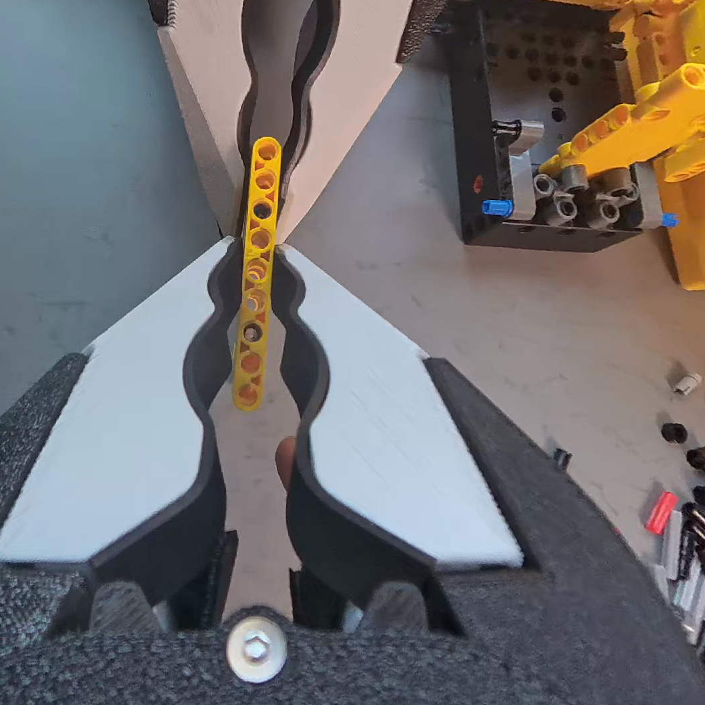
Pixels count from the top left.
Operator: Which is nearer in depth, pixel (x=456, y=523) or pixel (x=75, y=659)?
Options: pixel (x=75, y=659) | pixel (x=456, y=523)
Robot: pixel (x=75, y=659)
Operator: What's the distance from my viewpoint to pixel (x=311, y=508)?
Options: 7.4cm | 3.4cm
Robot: 7.4cm
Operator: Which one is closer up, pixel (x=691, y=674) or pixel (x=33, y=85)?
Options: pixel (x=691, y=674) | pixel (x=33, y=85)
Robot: pixel (x=691, y=674)
